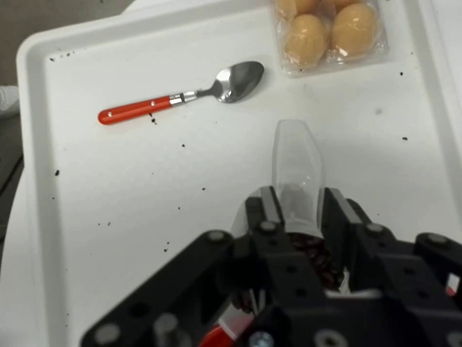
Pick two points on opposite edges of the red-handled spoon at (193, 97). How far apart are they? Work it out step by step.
Real size ≈ 15.7 cm
Edge pixels: (130, 119), (263, 73)
Apparent size = √((263 − 130)² + (119 − 73)²) = 141 px
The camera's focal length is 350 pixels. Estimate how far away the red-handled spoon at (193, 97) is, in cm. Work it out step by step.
Distance from the camera = focal length × real size ÷ apparent size = 350 × 15.7 ÷ 141 = 39.0 cm
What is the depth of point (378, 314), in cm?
9.2
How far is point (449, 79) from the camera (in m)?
0.347
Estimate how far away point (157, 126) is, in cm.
39.4
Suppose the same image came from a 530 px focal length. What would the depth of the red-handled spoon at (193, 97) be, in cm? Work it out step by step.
Distance from the camera = focal length × real size ÷ apparent size = 530 × 15.7 ÷ 141 = 59.0 cm
